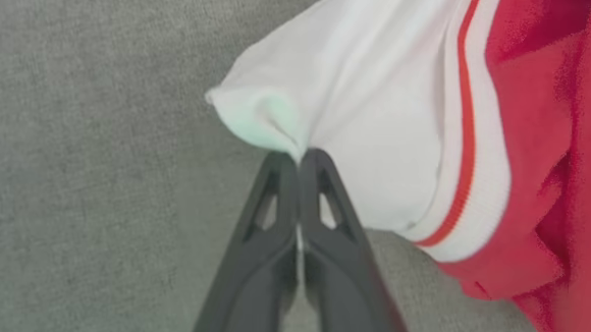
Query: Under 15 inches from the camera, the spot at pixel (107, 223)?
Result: Yes
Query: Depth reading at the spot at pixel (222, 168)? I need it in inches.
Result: The camera is 7.7 inches from the spot at pixel (222, 168).
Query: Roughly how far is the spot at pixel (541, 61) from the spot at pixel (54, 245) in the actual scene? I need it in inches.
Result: Estimated: 7.1 inches.
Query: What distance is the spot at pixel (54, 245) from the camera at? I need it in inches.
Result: Approximately 7.6 inches.
